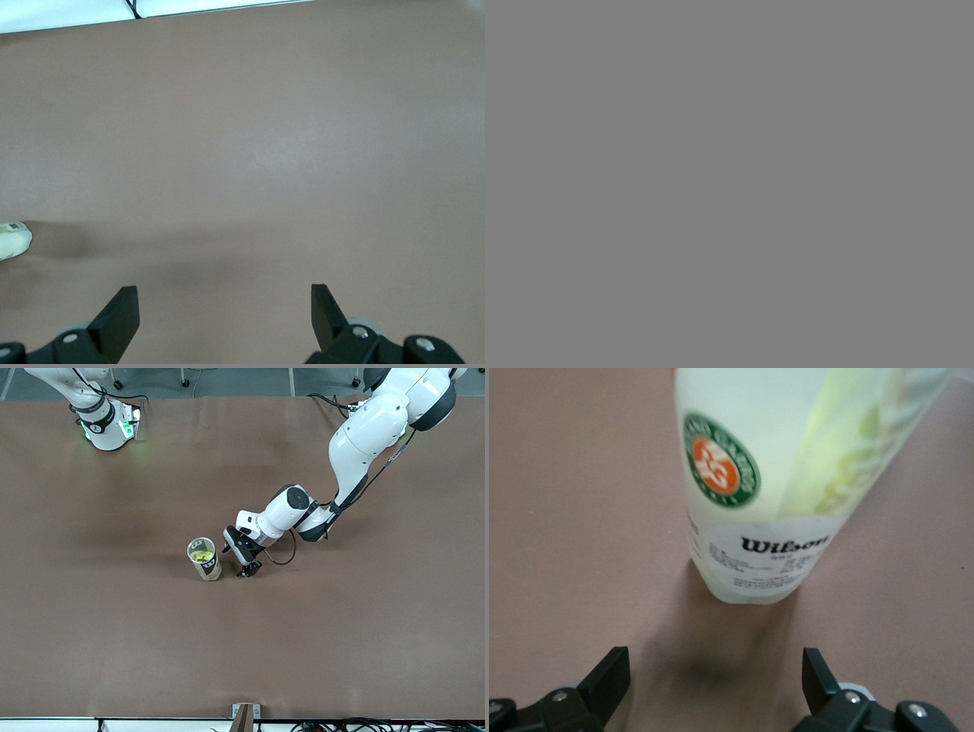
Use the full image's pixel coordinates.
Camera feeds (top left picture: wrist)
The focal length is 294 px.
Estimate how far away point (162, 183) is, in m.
0.626
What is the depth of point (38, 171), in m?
0.634
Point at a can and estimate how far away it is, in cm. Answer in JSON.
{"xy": [13, 239], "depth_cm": 57.7}
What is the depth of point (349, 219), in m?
0.616
